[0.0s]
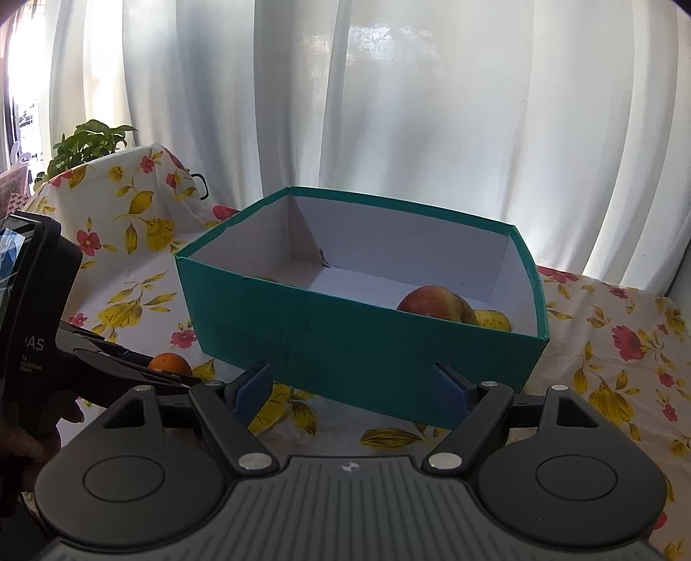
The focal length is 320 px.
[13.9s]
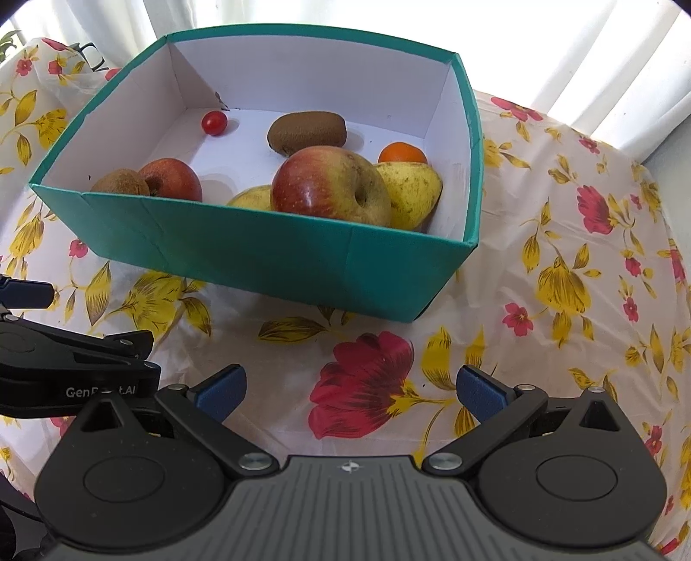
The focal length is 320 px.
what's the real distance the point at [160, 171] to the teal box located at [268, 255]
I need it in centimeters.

Just about 12.3 cm.

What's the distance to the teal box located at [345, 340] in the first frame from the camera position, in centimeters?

Around 21.4 cm.

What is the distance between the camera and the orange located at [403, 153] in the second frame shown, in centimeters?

Roughly 23.9 cm.

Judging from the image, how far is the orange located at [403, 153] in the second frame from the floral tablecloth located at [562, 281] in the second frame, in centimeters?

Roughly 18.6 cm in a straight line.

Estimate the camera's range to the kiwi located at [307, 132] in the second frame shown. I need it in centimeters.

25.0 cm, roughly.

